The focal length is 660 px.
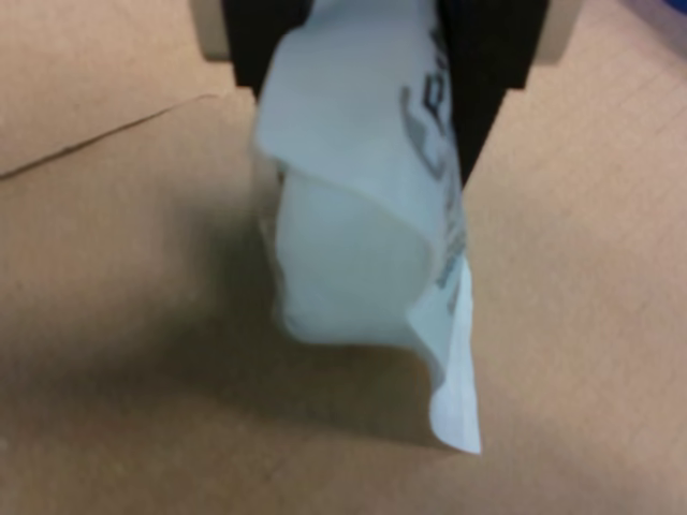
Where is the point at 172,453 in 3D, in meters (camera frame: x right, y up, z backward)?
(-0.026, -0.029, -0.099)

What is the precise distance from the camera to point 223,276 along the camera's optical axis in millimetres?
118

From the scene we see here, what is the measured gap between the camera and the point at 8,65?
129 mm

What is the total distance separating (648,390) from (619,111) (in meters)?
0.09

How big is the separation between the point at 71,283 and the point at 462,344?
68mm

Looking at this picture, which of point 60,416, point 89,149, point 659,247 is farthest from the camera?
point 659,247

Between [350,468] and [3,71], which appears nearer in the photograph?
[350,468]

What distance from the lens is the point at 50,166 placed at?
11.9 cm

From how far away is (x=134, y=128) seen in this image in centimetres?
13.0

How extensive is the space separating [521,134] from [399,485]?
0.310 feet

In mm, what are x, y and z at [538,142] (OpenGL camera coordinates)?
(47, 28, -164)

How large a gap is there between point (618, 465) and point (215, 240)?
0.08m

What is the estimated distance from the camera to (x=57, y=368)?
0.10 metres

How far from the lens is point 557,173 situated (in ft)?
0.52

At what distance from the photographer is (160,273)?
114mm

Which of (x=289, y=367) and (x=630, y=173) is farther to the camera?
(x=630, y=173)

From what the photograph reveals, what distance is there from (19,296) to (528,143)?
4.60 inches

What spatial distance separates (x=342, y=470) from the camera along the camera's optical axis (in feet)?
0.34

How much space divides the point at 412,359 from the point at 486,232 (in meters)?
0.04

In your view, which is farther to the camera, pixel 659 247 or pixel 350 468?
pixel 659 247

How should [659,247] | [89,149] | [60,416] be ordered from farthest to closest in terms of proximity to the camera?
[659,247] → [89,149] → [60,416]

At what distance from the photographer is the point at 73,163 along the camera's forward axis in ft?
0.40

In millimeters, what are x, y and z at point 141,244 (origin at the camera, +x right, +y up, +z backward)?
(-36, 2, -116)
